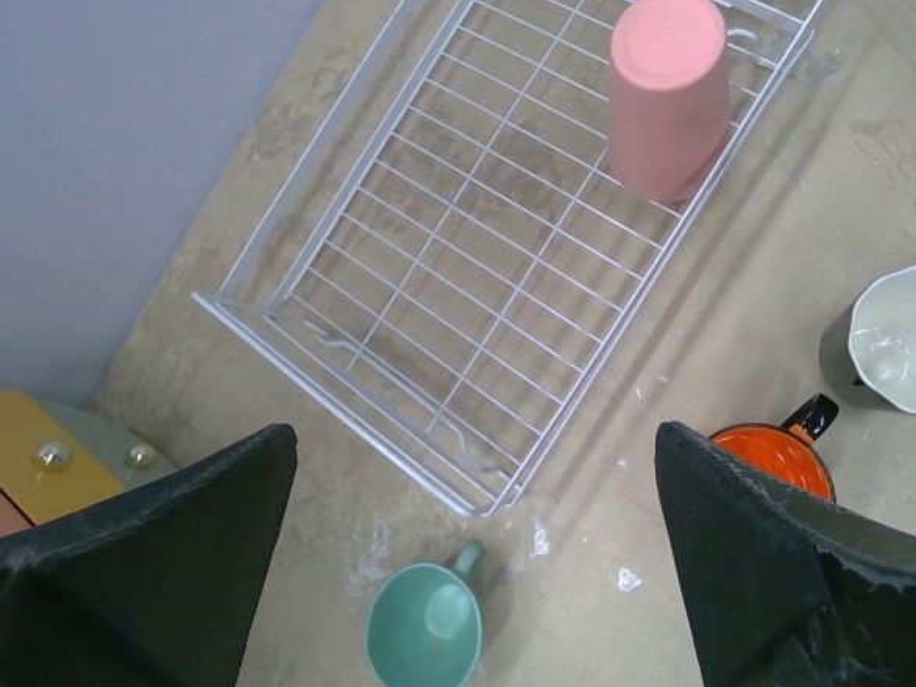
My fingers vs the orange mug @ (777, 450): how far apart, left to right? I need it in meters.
right by 0.173 m

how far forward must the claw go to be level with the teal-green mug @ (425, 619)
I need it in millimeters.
74 mm

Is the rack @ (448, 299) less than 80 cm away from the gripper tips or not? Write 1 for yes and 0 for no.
1

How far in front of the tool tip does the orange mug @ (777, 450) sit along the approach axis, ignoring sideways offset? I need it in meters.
0.113 m

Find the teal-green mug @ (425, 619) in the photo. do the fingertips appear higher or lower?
higher

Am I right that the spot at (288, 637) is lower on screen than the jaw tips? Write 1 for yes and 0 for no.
1

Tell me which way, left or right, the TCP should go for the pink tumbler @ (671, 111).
right

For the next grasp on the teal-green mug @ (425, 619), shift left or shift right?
left

